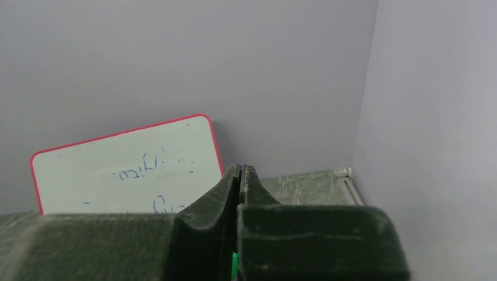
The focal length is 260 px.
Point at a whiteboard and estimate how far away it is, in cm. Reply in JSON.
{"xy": [143, 170], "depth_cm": 58.6}
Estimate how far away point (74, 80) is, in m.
0.56
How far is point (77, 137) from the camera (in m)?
0.65
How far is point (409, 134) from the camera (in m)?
0.47
